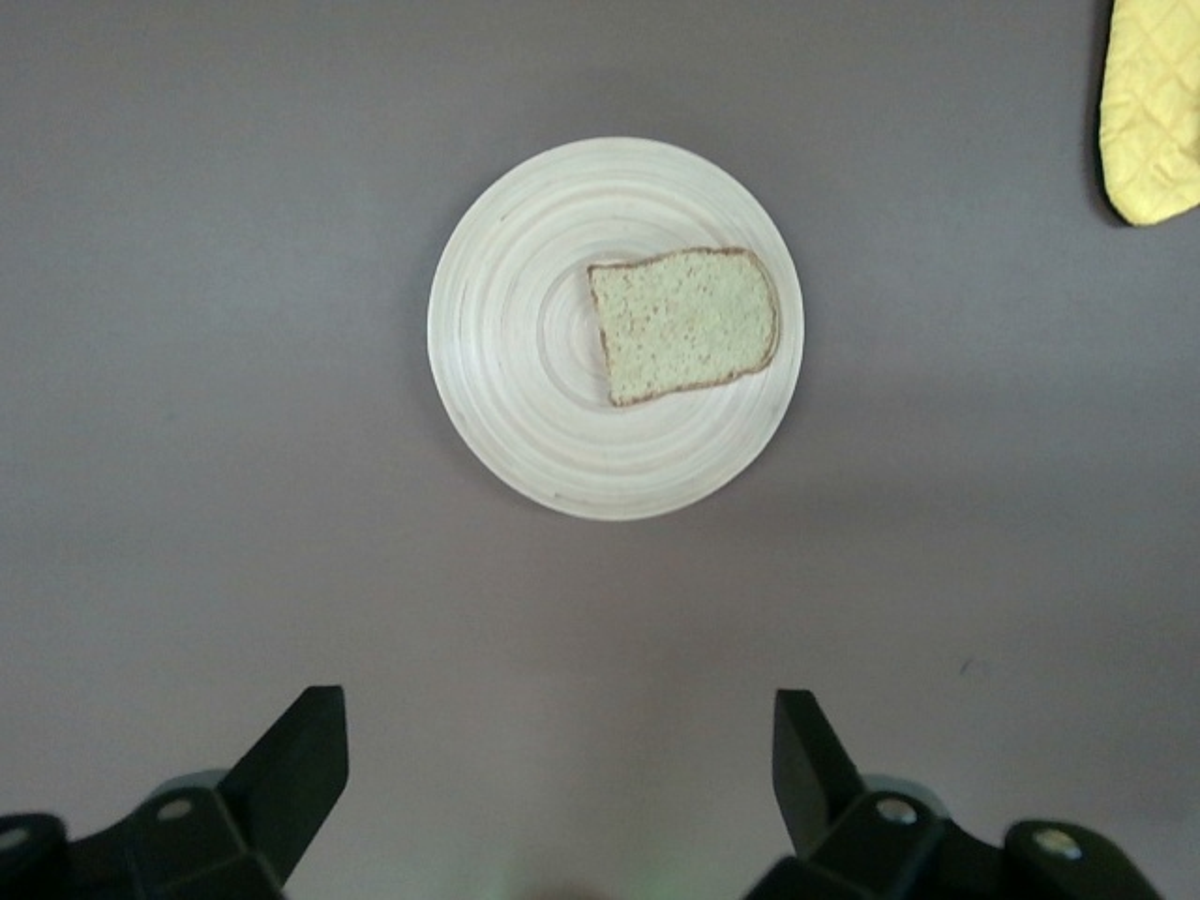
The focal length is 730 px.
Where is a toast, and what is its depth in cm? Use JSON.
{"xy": [683, 325], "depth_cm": 59.4}
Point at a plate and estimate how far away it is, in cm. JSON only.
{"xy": [509, 357], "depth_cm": 61.0}
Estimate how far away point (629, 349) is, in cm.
60.3
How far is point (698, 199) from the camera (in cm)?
58.2
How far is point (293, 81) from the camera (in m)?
0.578
